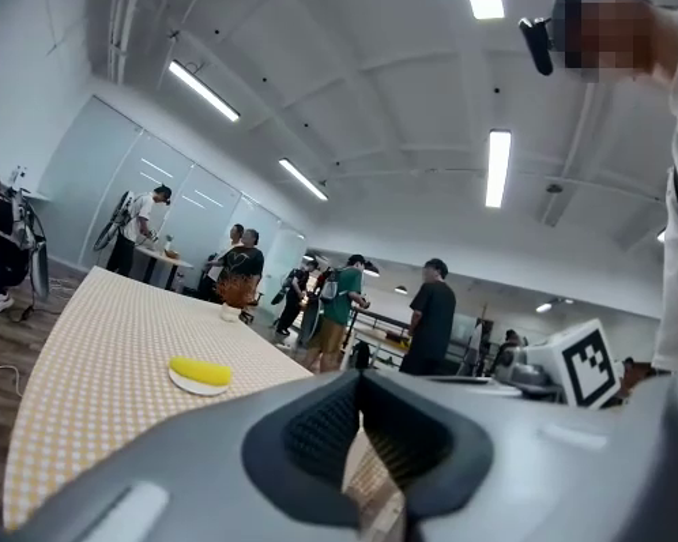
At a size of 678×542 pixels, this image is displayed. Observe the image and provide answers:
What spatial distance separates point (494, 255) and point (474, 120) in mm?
2230

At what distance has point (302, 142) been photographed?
11.077ft

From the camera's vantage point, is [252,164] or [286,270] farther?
[286,270]

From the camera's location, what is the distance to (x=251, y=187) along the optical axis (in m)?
3.910

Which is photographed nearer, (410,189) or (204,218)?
(204,218)

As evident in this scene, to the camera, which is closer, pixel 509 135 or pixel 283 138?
pixel 509 135

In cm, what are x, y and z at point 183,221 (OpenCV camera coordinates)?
(-265.8, -82.5, 301.9)

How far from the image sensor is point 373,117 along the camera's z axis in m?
2.536

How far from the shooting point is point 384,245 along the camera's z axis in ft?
13.875

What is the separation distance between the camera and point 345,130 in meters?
3.124

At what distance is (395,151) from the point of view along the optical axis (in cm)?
309.7

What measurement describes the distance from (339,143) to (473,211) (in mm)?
2871

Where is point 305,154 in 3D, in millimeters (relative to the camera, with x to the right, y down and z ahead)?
(-724, -2435, 3948)

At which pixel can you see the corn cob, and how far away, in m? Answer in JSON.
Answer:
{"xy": [200, 371], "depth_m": 0.459}

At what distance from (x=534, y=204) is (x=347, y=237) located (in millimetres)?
3879

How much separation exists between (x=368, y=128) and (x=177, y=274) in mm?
3959

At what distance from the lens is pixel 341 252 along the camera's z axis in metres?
4.799

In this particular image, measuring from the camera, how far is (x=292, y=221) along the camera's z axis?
4878 mm
